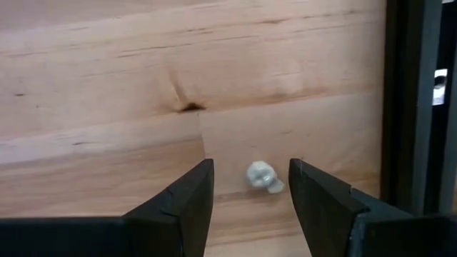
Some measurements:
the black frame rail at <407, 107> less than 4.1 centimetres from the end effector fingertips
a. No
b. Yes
a.
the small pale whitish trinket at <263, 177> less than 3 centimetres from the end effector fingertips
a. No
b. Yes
b.
